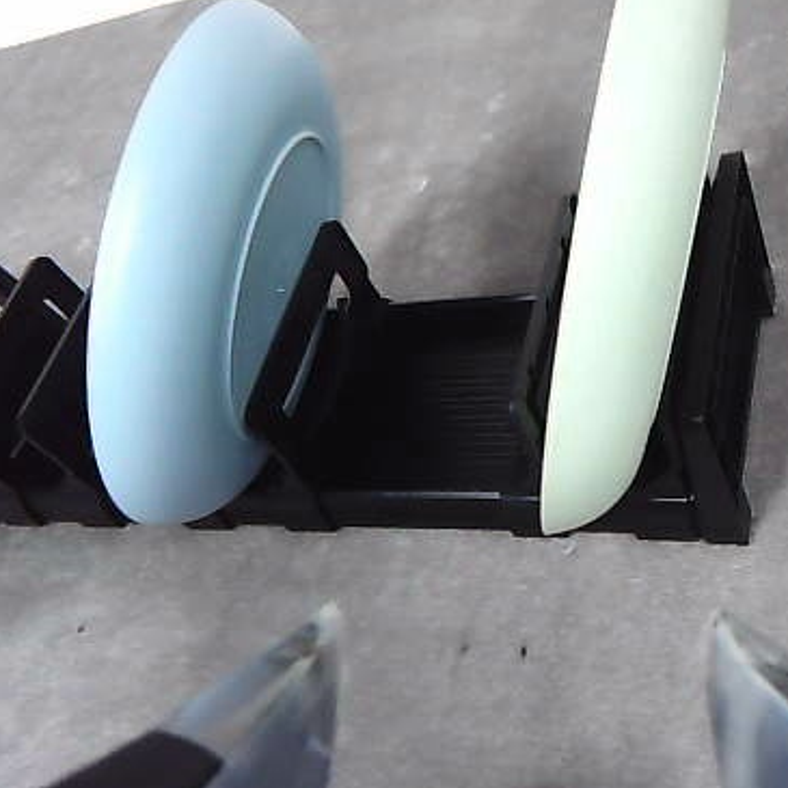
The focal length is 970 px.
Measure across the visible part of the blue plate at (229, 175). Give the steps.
Physical size ≈ 18.2 cm
Edges: (130, 516), (281, 16)
Size in pixels = √((281 - 130)² + (516 - 16)²) = 522 px
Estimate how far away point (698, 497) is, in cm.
33.2
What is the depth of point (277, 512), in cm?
42.0
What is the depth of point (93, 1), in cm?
80.3
